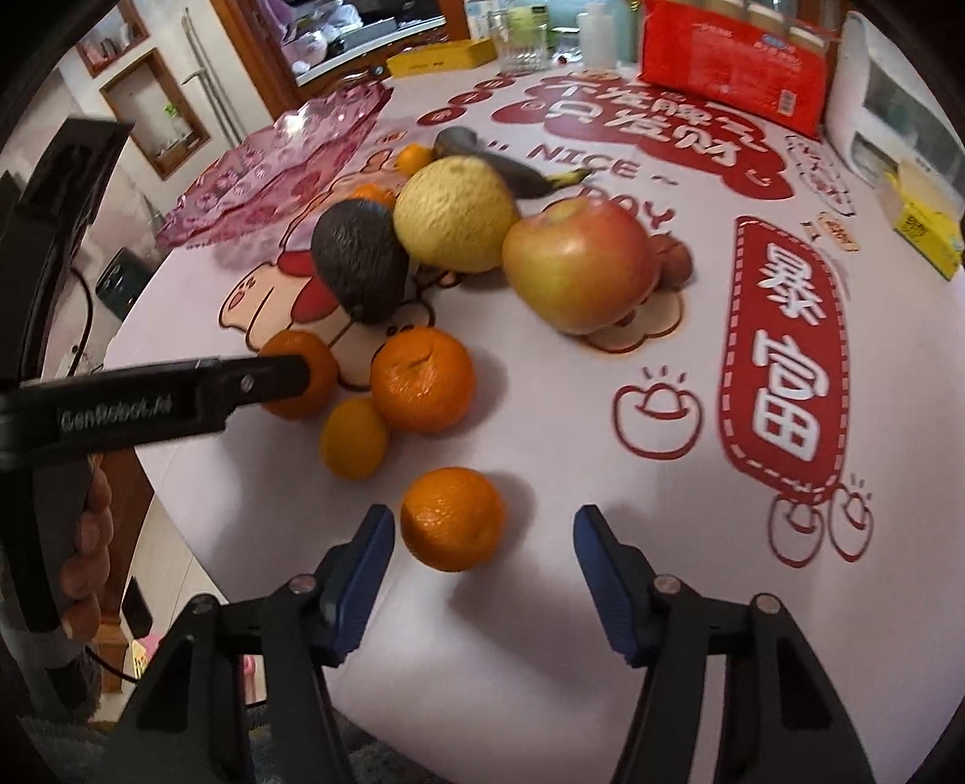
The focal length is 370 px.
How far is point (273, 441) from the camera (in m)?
0.183
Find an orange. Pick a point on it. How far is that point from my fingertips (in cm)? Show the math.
Where the fingertips would meet: pixel (487, 516), depth: about 12.9 cm
Orange: pixel (453, 512), depth: about 12.1 cm
Forward = object depth - fingertip depth = 12.1 - 12.9 = -0.8 cm
Right of the fingertips: about -1.1 cm
Down from the fingertips: about -0.4 cm
Distance = sqrt(forward^2 + right^2 + down^2) = sqrt((-0.8)^2 + (-1.1)^2 + (-0.4)^2) = 1.4 cm
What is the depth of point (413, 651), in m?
0.132
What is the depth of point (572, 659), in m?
0.122
